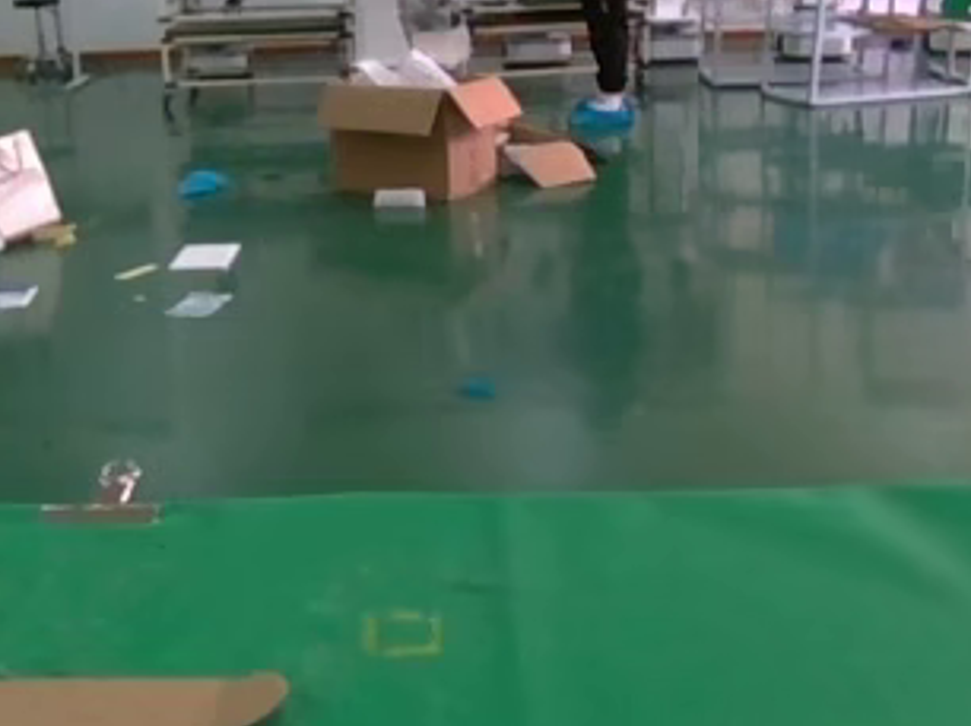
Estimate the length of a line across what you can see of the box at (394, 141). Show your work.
Actual size ≈ 56.5 cm
Edge pixels: (332, 143), (496, 140)
Size in the image = √((496 − 332)² + (143 − 140)²) = 164 px
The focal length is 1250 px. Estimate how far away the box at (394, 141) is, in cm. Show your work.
Distance from the camera = focal length × actual size ÷ size in the image = 1250 × 56.5 ÷ 164 = 430.6 cm
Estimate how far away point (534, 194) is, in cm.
445.7
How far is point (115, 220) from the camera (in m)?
4.14
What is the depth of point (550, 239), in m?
3.95
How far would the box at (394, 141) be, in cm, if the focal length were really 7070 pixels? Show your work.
Distance from the camera = focal length × actual size ÷ size in the image = 7070 × 56.5 ÷ 164 = 2435.7 cm
